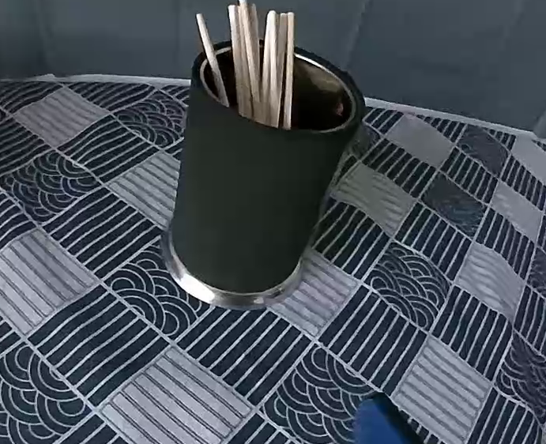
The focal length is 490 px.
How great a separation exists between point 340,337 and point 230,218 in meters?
0.137

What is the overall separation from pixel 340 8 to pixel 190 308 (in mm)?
362

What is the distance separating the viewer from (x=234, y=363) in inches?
13.15

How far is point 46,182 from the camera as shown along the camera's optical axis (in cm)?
40.3

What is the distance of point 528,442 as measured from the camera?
1.137ft

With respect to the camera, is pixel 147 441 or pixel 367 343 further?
pixel 367 343

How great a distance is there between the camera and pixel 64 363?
299 millimetres

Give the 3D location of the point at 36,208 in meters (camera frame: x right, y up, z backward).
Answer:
(-0.200, 0.014, -0.381)

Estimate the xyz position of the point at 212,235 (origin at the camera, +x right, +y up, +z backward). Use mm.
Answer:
(-41, -9, -323)

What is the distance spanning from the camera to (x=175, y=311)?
0.351 meters

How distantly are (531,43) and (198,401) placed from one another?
1.942 ft

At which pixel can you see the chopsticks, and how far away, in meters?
(257, 64), 0.314 meters

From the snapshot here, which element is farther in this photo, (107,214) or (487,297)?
(487,297)

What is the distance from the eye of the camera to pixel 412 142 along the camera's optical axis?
1.902 ft

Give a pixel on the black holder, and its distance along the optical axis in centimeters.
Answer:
(257, 198), 29.1 centimeters

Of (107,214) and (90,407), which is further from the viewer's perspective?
(107,214)

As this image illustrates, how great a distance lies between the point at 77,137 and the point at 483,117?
0.543 metres

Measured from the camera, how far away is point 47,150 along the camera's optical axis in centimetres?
42.9

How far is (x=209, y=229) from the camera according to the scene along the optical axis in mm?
321
